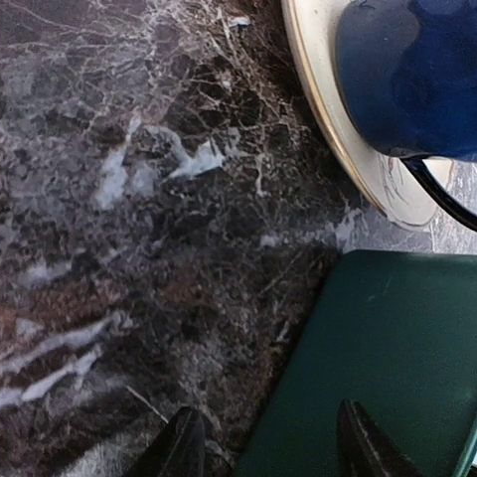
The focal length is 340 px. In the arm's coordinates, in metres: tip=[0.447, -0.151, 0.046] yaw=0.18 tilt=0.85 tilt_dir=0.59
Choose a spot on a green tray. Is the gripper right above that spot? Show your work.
Green tray: pixel (406, 333)
Going straight down, the gripper lands at: (204, 381)
Gap right in the image ≈ 0.053 m
Gap up in the image ≈ 0.015 m
Image right, in the arm's axes = (cos(yaw), sin(yaw)) = (cos(0.18), sin(0.18)) = (0.984, 0.179)
Image up, in the arm's axes = (-sin(yaw), cos(yaw)) = (-0.179, 0.984)
Move = gap right * image right + gap up * image up = 0.053 * (0.984, 0.179) + 0.015 * (-0.179, 0.984) = (0.049, 0.024) m
Goal = tip + move = (0.447, -0.151) + (0.049, 0.024) = (0.496, -0.127) m
Length of the move = sqrt(0.049^2 + 0.024^2) = 0.055 m
Lined up (within 0.02 m)? 0.055 >= 0.02, so no
